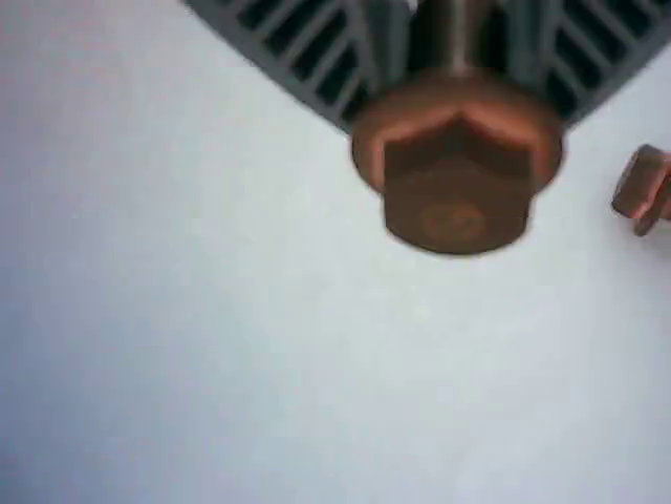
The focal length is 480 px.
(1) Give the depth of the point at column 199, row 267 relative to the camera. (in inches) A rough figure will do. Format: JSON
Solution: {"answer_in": 9}
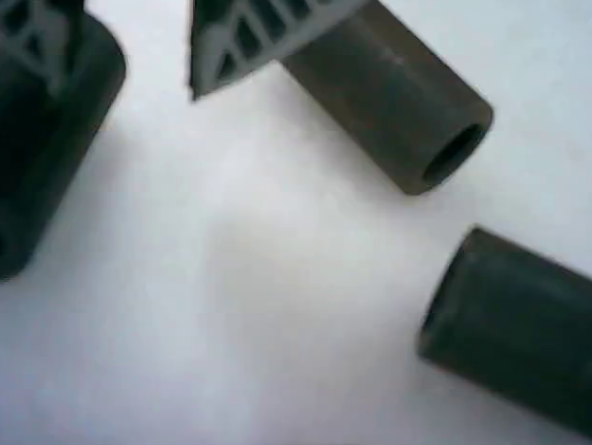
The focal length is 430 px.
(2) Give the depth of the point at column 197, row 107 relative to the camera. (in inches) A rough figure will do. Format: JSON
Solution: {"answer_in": 5}
